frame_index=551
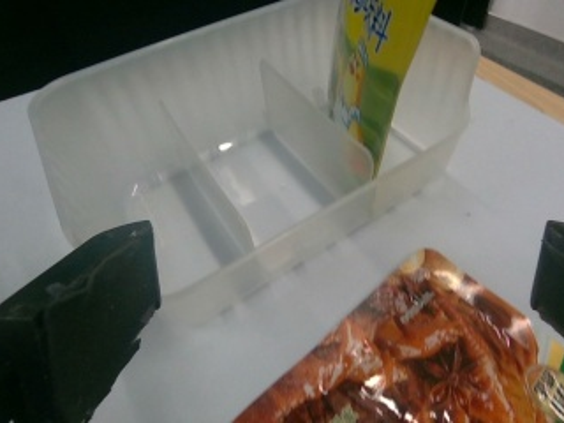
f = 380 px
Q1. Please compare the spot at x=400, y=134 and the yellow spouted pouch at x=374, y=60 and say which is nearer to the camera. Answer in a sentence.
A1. The yellow spouted pouch at x=374, y=60 is nearer.

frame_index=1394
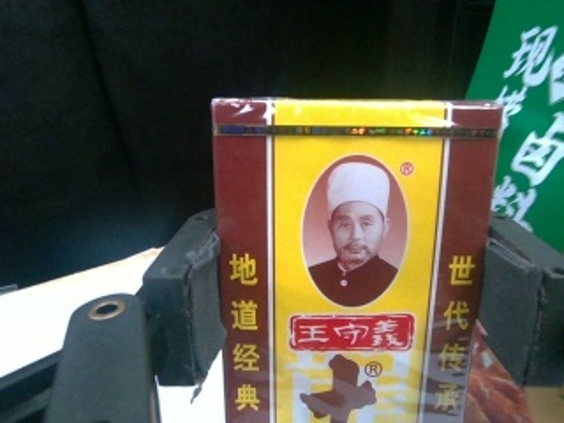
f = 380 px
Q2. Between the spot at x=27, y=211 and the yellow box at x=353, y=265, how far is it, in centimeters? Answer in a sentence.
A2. It's about 117.5 cm.

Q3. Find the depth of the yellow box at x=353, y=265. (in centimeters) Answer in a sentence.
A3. The yellow box at x=353, y=265 sits about 8.3 cm away.

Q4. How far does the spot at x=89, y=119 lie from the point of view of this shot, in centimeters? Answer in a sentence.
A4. It's about 101.5 cm away.

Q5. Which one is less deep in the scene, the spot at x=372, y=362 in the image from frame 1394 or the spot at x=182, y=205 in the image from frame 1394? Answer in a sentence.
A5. The spot at x=372, y=362 in the image from frame 1394 is the nearer one.

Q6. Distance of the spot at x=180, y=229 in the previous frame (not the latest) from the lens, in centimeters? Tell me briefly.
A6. Roughly 26.7 cm from the viewpoint.

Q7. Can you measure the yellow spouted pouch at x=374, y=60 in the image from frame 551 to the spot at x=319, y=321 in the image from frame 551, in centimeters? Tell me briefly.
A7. Roughly 14.0 cm in a straight line.

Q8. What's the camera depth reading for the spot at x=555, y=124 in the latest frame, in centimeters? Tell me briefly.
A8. Close to 12.5 cm.

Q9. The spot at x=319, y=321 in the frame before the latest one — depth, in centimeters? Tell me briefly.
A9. 21.4 cm, roughly.

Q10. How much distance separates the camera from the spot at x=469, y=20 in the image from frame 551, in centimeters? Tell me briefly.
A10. 167.9 cm or so.

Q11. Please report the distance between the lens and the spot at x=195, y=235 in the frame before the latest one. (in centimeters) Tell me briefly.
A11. About 26.2 cm from the camera.

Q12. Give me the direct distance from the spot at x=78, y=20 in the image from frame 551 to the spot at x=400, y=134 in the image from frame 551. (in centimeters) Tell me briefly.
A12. approx 108.4 cm

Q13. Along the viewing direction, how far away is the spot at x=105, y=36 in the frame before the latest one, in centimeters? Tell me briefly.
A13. 111.1 cm from the camera.

